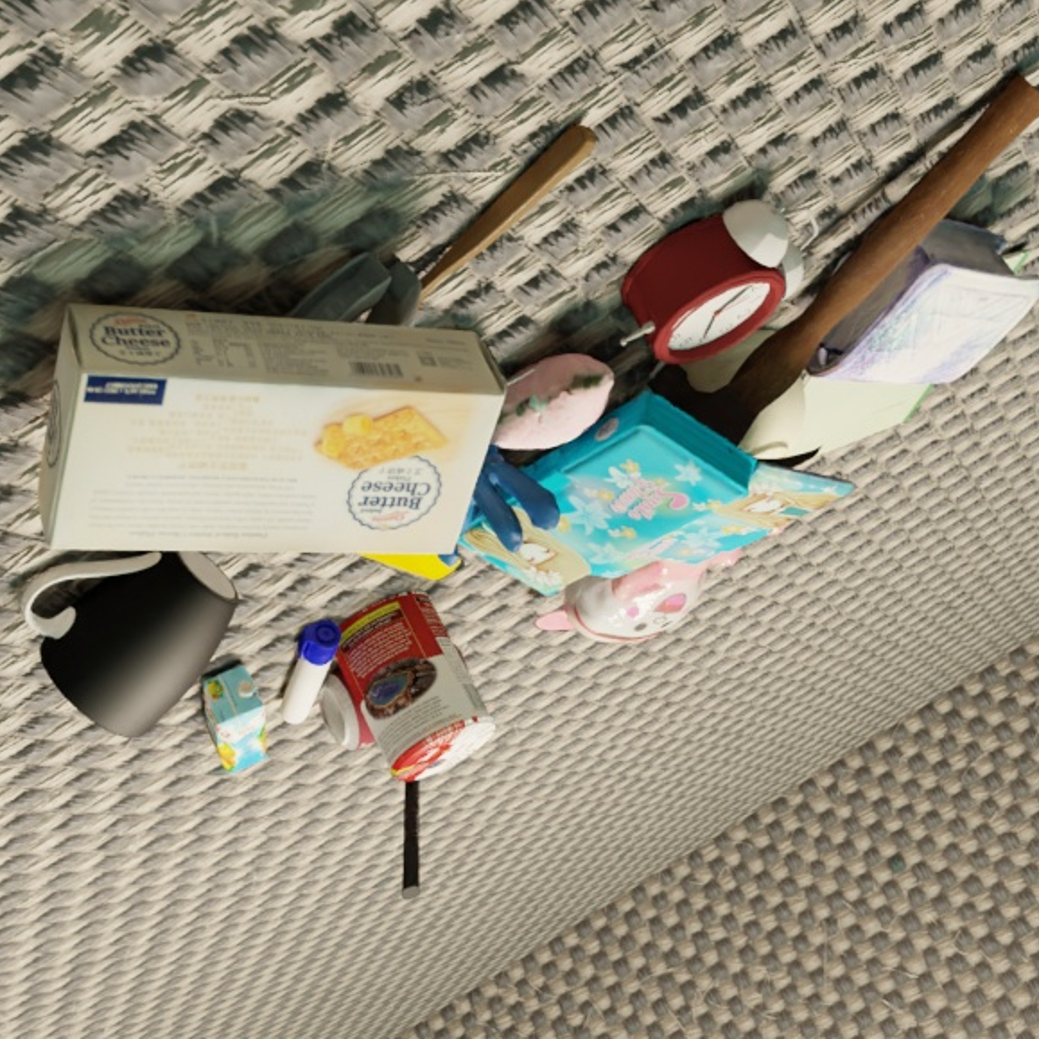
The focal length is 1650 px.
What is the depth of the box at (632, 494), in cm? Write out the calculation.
Edge pixels: (461, 548), (853, 486)
Actual size: about 26.7 cm
Size in the image = sqrt((853 - 461)^2 + (548 - 486)^2) = 397 px
Depth = focal length * actual size / size in the image = 1650 * 26.7 / 397 = 111.0 cm
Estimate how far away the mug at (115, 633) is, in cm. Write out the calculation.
Edge pixels: (22, 603), (236, 603)
Actual size: about 12.7 cm
Size in the image = 236 - 22 = 214 px
Depth = focal length * actual size / size in the image = 1650 * 12.7 / 214 = 97.9 cm
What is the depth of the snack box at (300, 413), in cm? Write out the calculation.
Edge pixels: (48, 427), (488, 451)
Actual size: about 21.4 cm
Size in the image = sqrt((488 - 48)^2 + (451 - 427)^2) = 441 px
Depth = focal length * actual size / size in the image = 1650 * 21.4 / 441 = 80.1 cm
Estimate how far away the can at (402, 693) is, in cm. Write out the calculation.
Edge pixels: (320, 708), (485, 708)
Actual size: about 13.3 cm
Size in the image = 485 - 320 = 165 px
Depth = focal length * actual size / size in the image = 1650 * 13.3 / 165 = 133.0 cm
